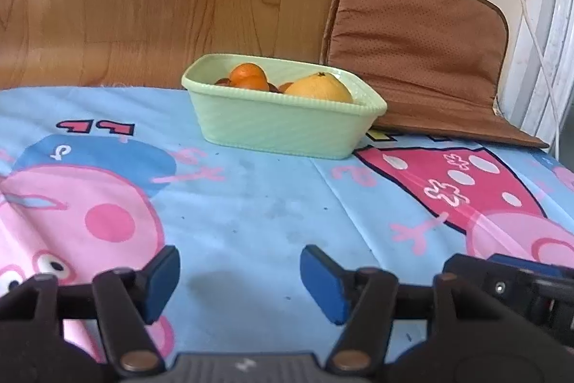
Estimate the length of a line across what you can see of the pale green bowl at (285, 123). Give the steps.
Actual size ≈ 15.5 cm
Opposite edges: (189, 95), (377, 117)
Size in pixels = √((377 - 189)² + (117 - 95)²) = 189 px
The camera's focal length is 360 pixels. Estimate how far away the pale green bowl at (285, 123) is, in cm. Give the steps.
Distance = focal length · actual size / size in pixels = 360 · 15.5 / 189 = 29.5 cm
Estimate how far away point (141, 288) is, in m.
0.102
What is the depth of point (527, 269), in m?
0.119
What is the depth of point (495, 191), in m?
0.288
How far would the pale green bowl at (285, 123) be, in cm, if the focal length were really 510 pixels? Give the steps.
Distance = focal length · actual size / size in pixels = 510 · 15.5 / 189 = 41.8 cm
